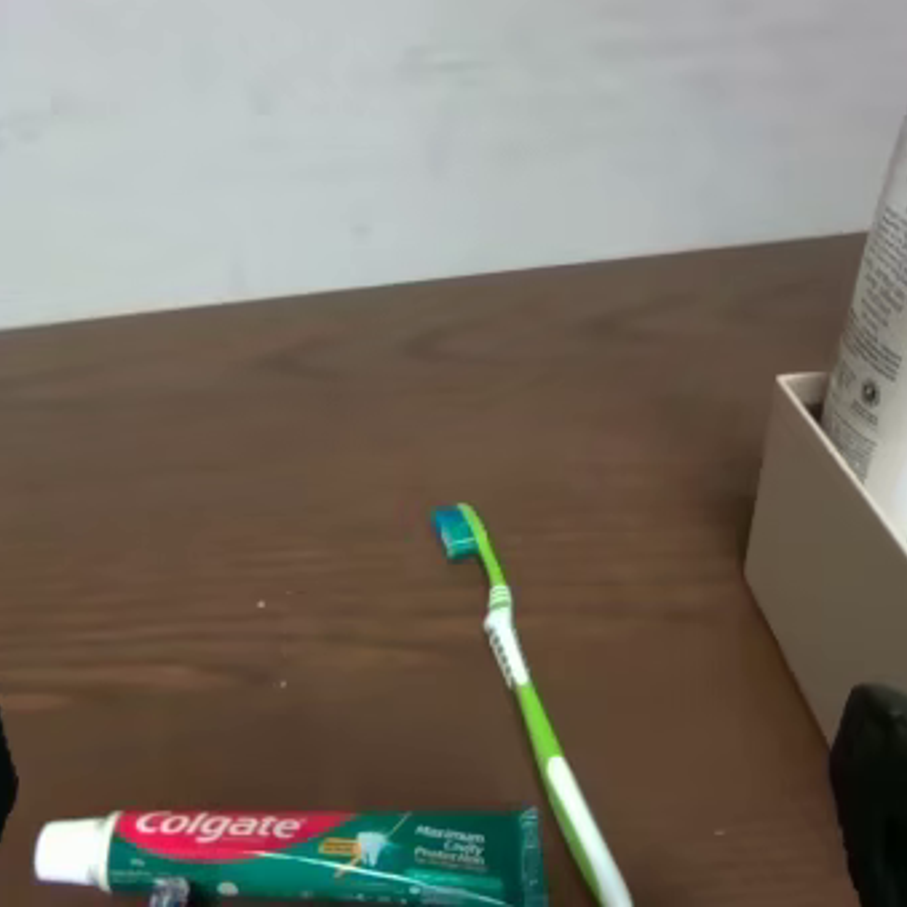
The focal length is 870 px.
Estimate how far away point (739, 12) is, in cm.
54.8
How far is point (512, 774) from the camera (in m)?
0.283
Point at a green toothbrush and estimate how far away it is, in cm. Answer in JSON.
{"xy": [461, 531], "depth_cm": 37.5}
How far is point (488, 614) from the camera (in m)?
0.336
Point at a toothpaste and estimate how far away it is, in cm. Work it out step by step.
Pixel: (402, 854)
Opposite edges: (36, 858), (539, 858)
Apparent span = 539 - 36 = 503 px
True span: about 14.8 cm
Depth = focal length * true span / apparent span = 870 * 14.8 / 503 = 25.6 cm
